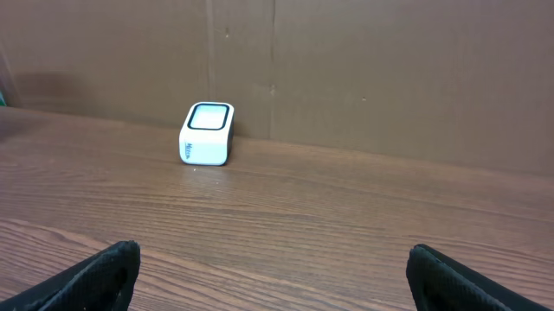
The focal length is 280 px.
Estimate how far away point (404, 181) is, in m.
0.51
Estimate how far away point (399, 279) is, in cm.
31.2
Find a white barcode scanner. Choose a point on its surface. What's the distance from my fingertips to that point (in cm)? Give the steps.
Where the fingertips would meet: at (273, 257), depth: about 9.5 cm
White barcode scanner: at (206, 130), depth: about 52.6 cm
Forward = object depth - fingertip depth = 52.6 - 9.5 = 43.1 cm
Right of the fingertips: about -12.7 cm
Down from the fingertips: about -7.9 cm
Distance = sqrt(forward^2 + right^2 + down^2) = sqrt(43.1^2 + (-12.7)^2 + (-7.9)^2) = 45.6 cm
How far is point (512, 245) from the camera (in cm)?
36.6
